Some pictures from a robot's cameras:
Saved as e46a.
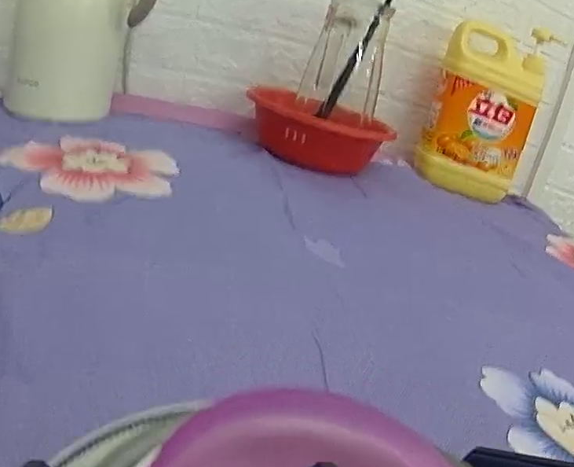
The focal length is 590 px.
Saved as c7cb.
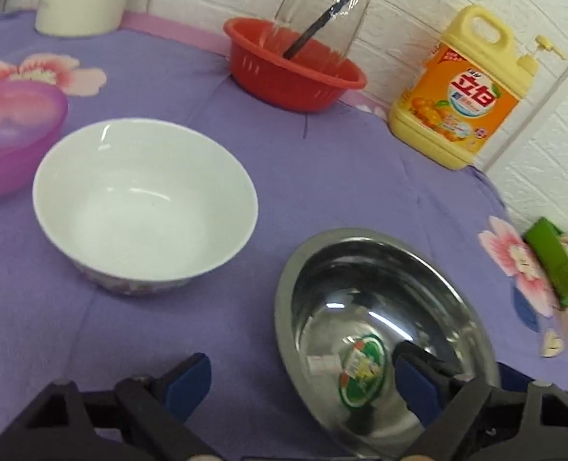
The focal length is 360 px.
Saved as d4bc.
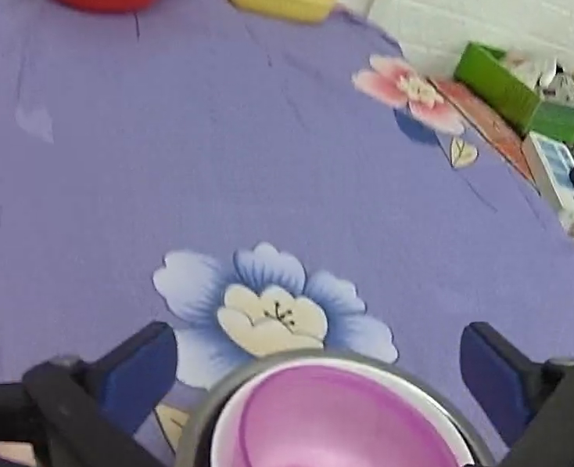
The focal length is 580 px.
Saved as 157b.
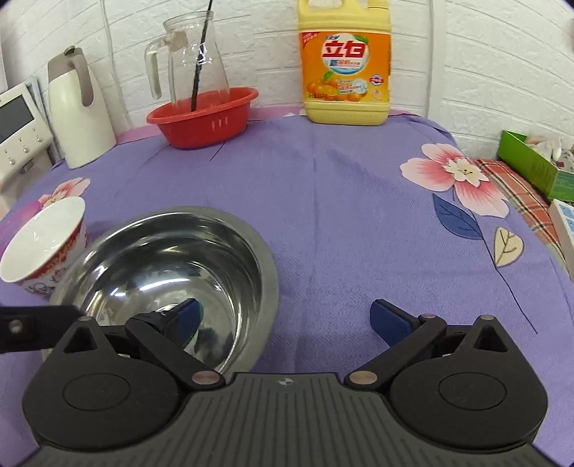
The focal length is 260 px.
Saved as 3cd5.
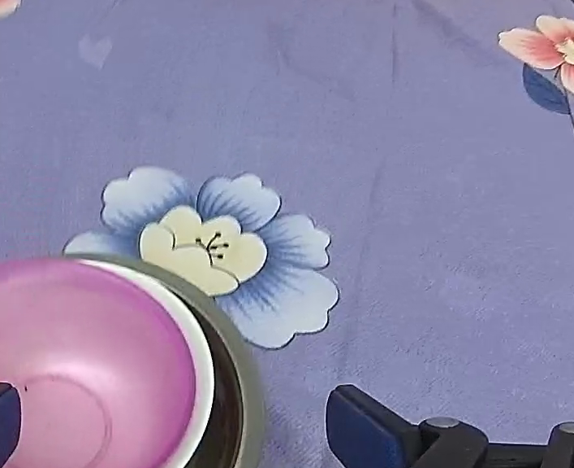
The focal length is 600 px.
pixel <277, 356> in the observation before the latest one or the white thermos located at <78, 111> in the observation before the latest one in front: pixel <277, 356> in the observation before the latest one
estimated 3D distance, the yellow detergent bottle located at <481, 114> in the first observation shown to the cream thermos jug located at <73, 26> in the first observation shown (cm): 51
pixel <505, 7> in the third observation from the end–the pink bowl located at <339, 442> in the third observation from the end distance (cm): 91
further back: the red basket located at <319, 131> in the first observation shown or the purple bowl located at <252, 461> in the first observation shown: red basket
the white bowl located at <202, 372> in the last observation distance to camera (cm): 20
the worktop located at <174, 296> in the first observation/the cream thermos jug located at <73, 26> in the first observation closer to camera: worktop
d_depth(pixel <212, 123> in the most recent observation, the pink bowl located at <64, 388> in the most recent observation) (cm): 16
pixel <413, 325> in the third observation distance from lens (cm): 36
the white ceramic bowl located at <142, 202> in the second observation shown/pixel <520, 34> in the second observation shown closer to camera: white ceramic bowl located at <142, 202> in the second observation shown
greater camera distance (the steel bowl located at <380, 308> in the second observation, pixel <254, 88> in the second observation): pixel <254, 88> in the second observation
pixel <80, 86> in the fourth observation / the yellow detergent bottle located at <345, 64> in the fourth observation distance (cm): 48
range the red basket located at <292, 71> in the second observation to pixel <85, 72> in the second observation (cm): 21
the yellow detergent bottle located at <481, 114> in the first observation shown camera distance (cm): 73
